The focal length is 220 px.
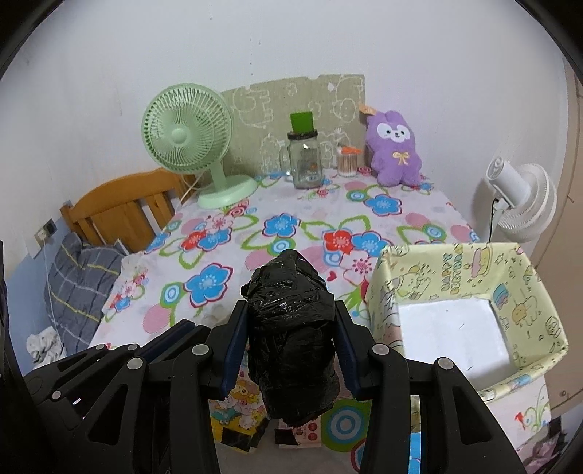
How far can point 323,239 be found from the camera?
381 mm

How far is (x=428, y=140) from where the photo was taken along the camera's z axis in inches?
20.99

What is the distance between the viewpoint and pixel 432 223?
0.37 meters

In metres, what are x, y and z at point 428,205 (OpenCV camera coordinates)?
(0.304, -0.096, 0.417)

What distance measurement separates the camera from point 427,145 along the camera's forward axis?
0.54m

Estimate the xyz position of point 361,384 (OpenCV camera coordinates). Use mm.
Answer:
(24, 45, 63)

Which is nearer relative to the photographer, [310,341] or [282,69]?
[310,341]

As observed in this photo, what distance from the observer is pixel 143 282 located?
0.37 metres

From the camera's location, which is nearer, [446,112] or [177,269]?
[177,269]

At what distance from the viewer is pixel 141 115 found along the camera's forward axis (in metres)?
0.53

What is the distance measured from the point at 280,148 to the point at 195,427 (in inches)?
26.33

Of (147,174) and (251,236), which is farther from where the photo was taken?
(147,174)

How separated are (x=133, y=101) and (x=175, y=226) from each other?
0.50 metres

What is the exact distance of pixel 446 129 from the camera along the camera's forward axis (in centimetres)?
49.4

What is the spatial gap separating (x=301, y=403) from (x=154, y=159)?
0.55m

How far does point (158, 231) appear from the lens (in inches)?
32.98

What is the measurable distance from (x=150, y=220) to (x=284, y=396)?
0.93 metres

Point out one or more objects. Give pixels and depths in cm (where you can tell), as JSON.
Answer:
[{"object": "green lid", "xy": [302, 123], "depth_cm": 44.7}, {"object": "purple plush rabbit", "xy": [395, 150], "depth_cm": 46.2}, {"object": "white floor fan", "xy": [525, 201]}, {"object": "light-green desk fan", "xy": [188, 139], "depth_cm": 38.7}]
